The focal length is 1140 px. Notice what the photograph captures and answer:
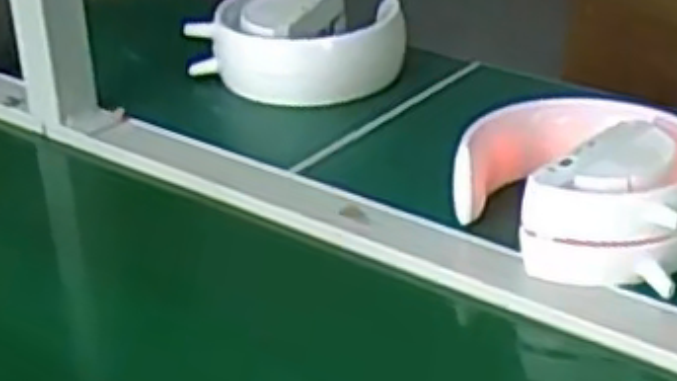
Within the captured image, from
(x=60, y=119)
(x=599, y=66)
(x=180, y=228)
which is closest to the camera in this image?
(x=60, y=119)

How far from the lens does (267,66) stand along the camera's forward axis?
90.9 cm

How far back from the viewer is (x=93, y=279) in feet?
3.12

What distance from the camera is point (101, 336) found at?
0.97 m

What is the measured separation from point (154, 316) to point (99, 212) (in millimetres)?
116

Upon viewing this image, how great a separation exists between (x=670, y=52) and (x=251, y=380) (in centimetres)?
158.1

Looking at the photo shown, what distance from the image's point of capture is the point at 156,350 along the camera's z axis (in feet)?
3.27

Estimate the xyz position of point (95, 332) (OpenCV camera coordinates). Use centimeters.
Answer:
(-20.2, 11.8, 96.4)

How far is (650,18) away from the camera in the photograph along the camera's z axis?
233.3 centimetres

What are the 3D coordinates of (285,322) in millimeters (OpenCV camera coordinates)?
(-47, 116, 1010)

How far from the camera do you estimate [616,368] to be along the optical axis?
2.151ft

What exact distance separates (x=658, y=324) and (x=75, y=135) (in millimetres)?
469

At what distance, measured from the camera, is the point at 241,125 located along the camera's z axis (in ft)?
2.99

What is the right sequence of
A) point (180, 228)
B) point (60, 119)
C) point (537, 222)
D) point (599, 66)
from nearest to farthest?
1. point (537, 222)
2. point (60, 119)
3. point (180, 228)
4. point (599, 66)

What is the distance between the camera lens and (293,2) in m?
0.94

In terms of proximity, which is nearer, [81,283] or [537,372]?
[537,372]

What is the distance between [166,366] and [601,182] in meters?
0.48

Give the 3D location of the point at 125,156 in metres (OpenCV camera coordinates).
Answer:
(-0.162, -0.026, 0.876)

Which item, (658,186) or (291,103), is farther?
(291,103)

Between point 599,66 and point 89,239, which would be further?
point 599,66

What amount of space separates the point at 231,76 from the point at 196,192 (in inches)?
5.41

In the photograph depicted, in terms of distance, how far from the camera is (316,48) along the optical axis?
898 mm

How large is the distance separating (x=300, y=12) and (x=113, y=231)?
236mm
